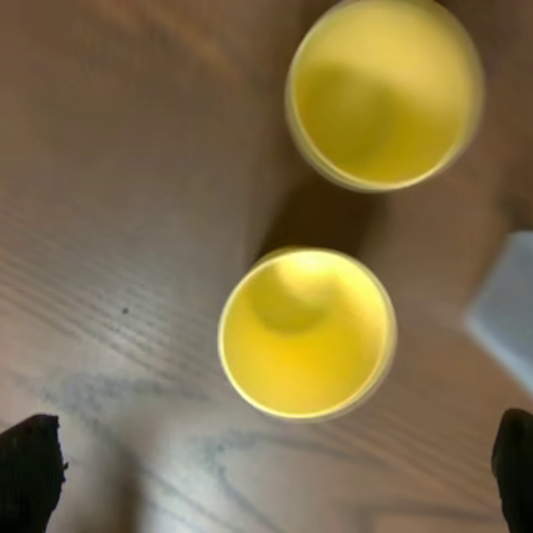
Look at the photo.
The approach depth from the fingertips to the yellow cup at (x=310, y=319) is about 7 in.
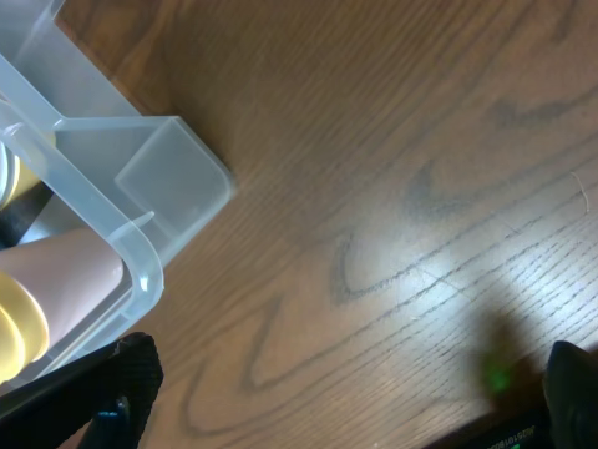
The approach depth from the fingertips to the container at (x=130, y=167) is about 9 in.
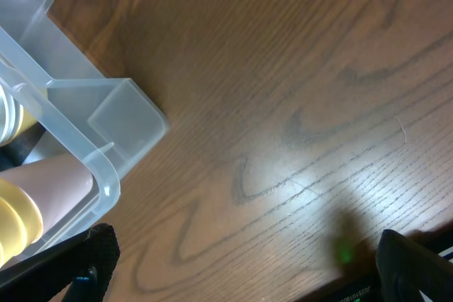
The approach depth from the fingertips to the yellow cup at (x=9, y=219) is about 4 in.
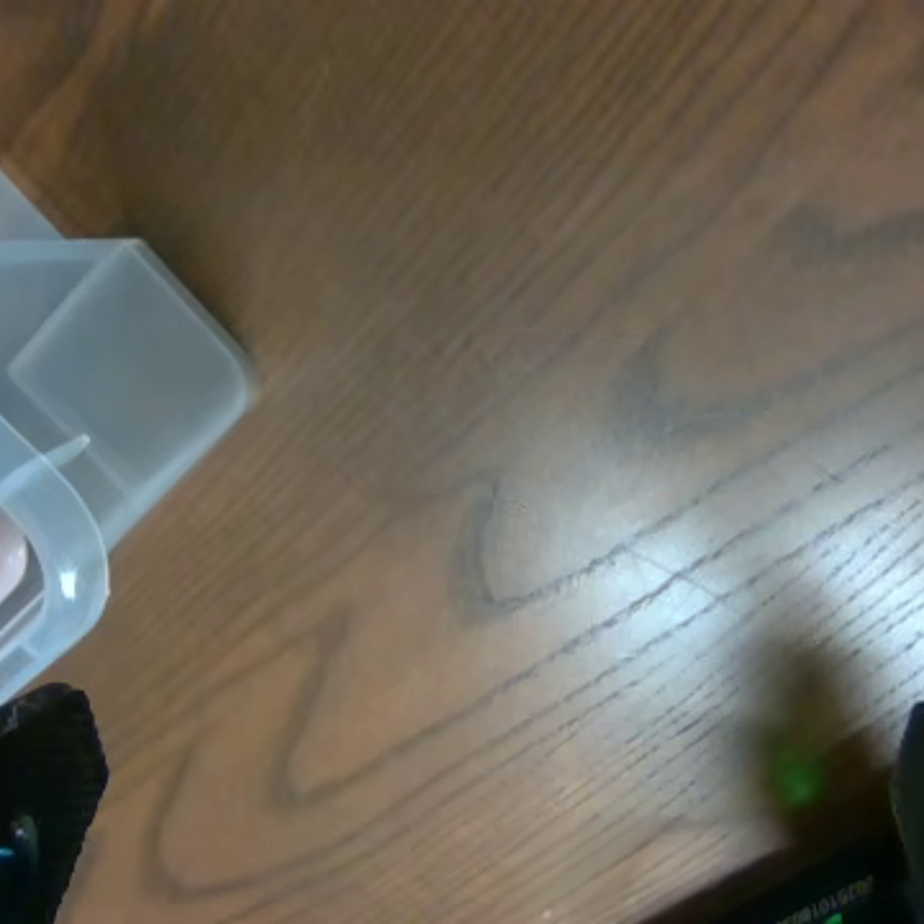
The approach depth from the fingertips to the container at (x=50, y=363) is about 9 in.
